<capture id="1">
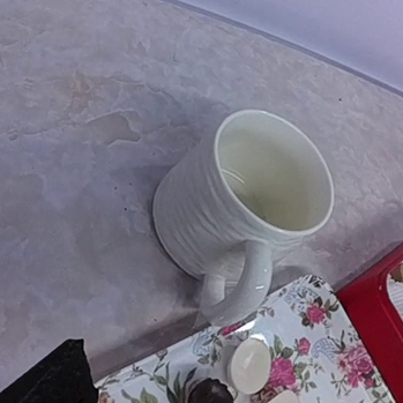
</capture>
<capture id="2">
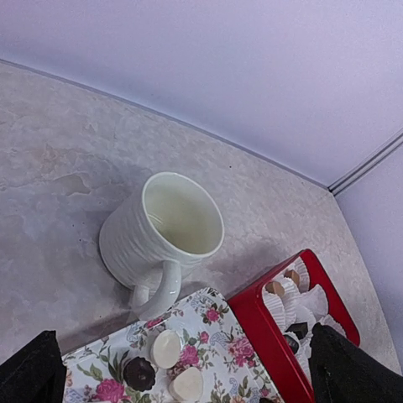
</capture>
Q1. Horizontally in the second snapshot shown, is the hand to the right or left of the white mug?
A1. Right.

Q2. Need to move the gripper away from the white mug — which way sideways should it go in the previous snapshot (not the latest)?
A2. Left.

